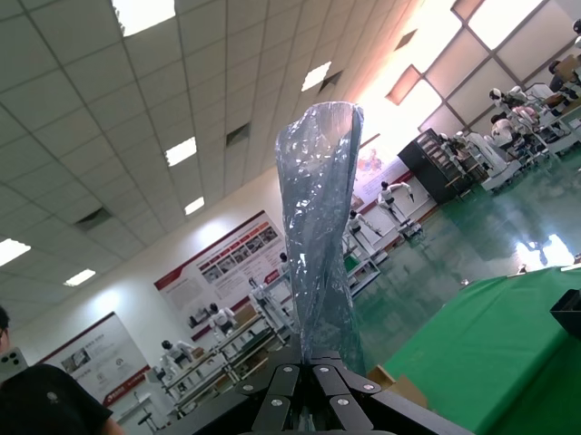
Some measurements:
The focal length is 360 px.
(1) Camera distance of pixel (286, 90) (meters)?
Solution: around 5.283 meters
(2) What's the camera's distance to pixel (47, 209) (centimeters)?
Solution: around 400.5 centimeters
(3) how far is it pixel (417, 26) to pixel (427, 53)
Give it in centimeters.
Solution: around 84.1 centimeters
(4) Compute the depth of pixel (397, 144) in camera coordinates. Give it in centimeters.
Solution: around 793.9 centimeters
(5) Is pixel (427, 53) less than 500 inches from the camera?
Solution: yes
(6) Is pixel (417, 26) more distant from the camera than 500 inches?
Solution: no
